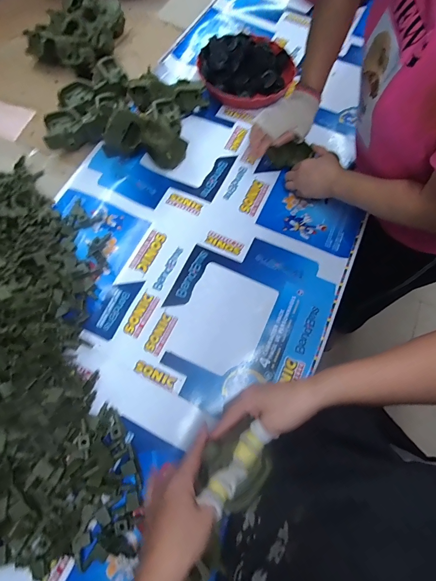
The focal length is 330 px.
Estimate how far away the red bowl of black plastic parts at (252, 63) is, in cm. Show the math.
Edge pixels: (198, 71), (295, 71)
Real size: about 24.1 cm
Size in pixels = 295 - 198 = 97 px
Depth = focal length * real size / size in pixels = 330 * 24.1 / 97 = 82.0 cm
